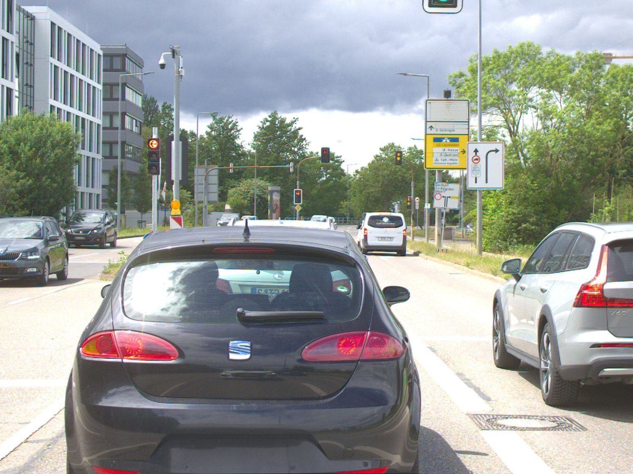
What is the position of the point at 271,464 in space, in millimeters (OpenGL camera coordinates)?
(-198, -1005, -6019)

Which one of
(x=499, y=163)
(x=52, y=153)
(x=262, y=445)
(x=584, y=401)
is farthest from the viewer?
(x=52, y=153)

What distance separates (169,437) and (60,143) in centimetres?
5591

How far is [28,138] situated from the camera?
60.4m

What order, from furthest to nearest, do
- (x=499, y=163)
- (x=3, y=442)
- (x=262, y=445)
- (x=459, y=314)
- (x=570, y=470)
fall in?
1. (x=499, y=163)
2. (x=459, y=314)
3. (x=3, y=442)
4. (x=570, y=470)
5. (x=262, y=445)

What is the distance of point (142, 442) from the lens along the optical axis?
20.0 ft

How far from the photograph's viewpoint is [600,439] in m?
9.43

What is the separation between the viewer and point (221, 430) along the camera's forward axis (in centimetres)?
599

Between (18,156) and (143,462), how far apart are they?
55044 mm

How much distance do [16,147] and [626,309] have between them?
52220 mm

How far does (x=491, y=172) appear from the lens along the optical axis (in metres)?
46.2

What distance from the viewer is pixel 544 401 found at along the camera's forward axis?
11.2 m

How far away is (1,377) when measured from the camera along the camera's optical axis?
12.5 metres

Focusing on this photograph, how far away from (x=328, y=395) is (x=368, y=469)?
0.39 m

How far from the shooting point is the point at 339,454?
6.15 meters

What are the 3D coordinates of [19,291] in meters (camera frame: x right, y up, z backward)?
(-5.75, -1.05, -26.20)

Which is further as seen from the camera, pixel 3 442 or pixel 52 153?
pixel 52 153

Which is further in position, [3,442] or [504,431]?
[504,431]

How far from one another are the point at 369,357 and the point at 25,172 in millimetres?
49523

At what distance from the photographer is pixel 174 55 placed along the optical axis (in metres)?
38.9

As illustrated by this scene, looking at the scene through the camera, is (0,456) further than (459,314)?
No

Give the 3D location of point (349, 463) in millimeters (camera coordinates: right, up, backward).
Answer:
(149, -1002, -6017)

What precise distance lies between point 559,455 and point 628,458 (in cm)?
44
